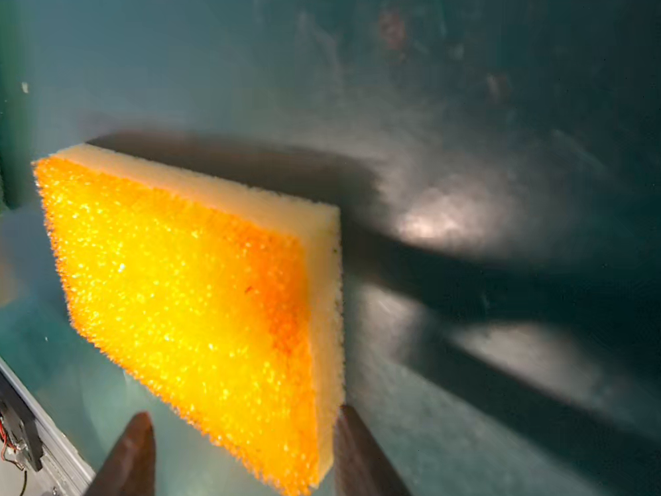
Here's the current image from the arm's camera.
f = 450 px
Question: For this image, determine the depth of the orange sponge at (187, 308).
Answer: ~0.117 m

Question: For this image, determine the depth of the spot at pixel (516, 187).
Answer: ~0.084 m

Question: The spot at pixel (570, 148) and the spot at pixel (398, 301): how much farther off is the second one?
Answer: ~0.030 m

